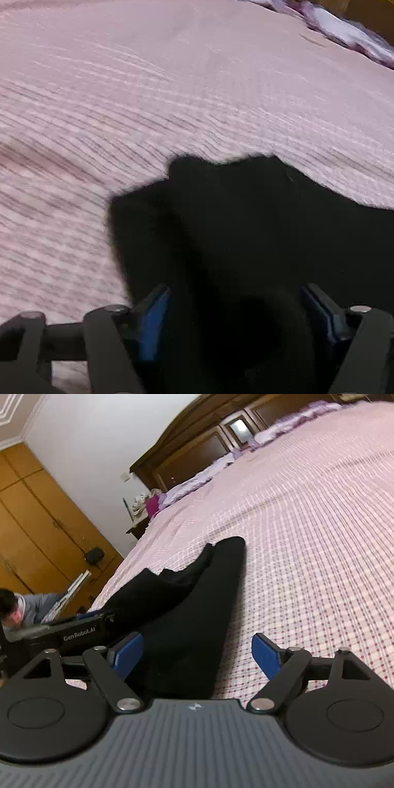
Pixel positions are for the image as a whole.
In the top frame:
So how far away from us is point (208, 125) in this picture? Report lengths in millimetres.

353 millimetres

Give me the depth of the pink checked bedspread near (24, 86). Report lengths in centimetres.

30.6 centimetres

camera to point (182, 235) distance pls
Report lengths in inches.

8.3 inches

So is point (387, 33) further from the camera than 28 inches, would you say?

yes

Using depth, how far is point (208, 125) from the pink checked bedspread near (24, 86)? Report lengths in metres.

0.170 metres

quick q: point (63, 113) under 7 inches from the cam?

no

